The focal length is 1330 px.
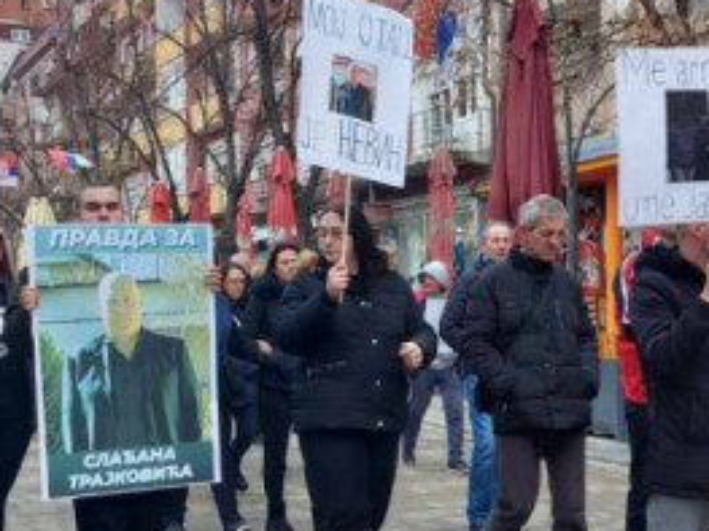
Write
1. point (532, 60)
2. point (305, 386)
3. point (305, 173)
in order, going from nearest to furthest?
point (305, 386) < point (532, 60) < point (305, 173)

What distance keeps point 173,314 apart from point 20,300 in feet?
2.19

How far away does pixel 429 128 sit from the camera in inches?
1189

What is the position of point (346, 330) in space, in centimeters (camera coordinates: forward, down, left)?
(566, 28, 3)

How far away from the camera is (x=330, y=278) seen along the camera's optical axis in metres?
5.48

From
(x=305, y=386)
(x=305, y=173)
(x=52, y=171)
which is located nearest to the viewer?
(x=305, y=386)

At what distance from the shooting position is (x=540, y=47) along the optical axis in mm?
11729

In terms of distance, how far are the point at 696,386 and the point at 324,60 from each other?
2263 mm

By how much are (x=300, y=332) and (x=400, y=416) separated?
0.56 metres

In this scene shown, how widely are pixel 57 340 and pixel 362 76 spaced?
180 centimetres

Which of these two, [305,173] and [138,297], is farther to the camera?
[305,173]

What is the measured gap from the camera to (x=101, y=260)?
18.9 feet

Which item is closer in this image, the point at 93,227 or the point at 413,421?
the point at 93,227

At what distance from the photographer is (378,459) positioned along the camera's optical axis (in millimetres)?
5651

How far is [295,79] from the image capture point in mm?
22583

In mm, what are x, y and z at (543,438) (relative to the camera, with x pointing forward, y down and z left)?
(6092, 795, -868)

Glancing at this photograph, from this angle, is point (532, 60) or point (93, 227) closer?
point (93, 227)

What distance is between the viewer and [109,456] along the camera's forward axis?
18.5 feet

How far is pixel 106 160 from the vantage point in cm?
3701

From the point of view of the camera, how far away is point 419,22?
16.2m

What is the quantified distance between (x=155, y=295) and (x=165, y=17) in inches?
1649

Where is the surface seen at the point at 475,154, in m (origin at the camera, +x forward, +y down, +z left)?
(28.06, -2.32, -2.55)

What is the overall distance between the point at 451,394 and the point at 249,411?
2.55 meters
